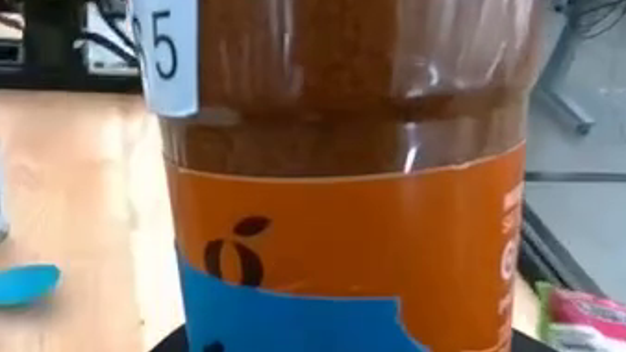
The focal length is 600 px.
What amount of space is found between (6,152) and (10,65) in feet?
0.39

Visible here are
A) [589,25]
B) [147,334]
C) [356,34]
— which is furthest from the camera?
[589,25]

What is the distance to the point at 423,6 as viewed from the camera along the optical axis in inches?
2.18

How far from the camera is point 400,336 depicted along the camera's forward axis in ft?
0.20

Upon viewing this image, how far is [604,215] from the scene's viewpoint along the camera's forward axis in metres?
2.28

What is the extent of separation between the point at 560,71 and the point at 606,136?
386 millimetres

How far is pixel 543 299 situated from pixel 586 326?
22mm

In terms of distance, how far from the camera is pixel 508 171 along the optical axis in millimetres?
65

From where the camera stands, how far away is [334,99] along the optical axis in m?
0.06

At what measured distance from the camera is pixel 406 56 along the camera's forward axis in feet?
0.18

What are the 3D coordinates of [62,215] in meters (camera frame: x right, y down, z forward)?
(-0.186, 0.029, 0.433)

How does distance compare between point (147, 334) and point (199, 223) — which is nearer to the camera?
point (199, 223)

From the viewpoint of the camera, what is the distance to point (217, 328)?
2.53 inches

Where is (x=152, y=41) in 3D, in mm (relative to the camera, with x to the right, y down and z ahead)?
(-17, -14, 62)

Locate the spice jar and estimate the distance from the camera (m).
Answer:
[341, 238], 0.058 m

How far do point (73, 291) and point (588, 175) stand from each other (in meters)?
2.49

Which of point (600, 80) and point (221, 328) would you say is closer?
point (221, 328)

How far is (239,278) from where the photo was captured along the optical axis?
0.06 meters
